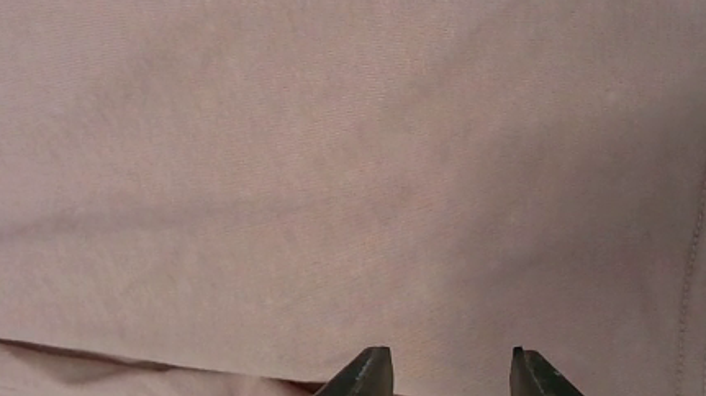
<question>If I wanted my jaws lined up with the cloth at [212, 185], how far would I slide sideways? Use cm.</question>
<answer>6.9 to the left</answer>
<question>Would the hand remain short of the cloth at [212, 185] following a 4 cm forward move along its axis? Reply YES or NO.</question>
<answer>YES</answer>
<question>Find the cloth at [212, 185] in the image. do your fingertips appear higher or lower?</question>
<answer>lower</answer>
